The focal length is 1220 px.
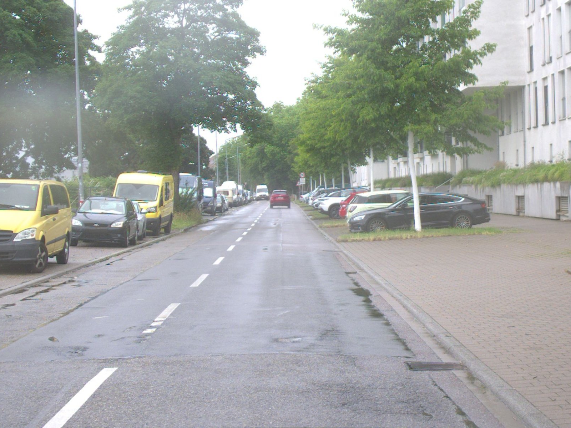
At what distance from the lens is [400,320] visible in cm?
1366

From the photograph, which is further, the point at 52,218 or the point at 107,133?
the point at 107,133

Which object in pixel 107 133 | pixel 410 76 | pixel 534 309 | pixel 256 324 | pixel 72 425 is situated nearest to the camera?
pixel 72 425

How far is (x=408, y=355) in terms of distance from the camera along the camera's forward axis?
35.8 ft

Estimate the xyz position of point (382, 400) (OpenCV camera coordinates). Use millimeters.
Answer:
(684, 1316, 8675)

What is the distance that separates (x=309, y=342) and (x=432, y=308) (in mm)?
3251

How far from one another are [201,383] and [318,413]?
1466 mm

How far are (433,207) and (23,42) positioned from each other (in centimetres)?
4029

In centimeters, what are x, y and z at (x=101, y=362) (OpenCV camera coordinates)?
(-154, 124, 1026)

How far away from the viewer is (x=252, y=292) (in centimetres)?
1702

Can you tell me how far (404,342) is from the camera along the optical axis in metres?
11.7

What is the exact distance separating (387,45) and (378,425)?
29901 mm

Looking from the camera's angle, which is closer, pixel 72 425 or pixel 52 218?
pixel 72 425

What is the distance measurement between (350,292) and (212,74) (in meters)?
44.5

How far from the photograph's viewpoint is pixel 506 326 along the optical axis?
496 inches

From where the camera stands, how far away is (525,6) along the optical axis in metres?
64.3

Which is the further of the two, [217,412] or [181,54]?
[181,54]

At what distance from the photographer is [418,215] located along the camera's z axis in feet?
131

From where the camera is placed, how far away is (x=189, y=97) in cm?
6240

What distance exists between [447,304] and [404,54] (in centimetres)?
2291

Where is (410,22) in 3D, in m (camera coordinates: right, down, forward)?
(3.89, -5.93, 37.98)

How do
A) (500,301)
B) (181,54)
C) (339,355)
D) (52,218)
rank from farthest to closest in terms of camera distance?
(181,54), (52,218), (500,301), (339,355)

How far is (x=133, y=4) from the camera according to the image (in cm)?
6571
